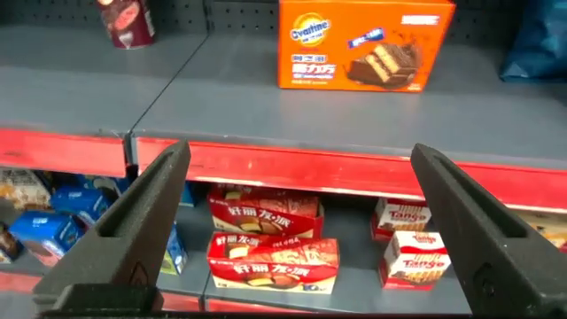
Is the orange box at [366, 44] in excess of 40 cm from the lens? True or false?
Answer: False
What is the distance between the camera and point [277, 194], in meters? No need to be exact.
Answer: 0.62
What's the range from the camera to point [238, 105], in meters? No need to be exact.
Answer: 0.35
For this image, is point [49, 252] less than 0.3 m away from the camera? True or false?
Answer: False
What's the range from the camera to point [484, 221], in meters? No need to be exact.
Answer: 0.08
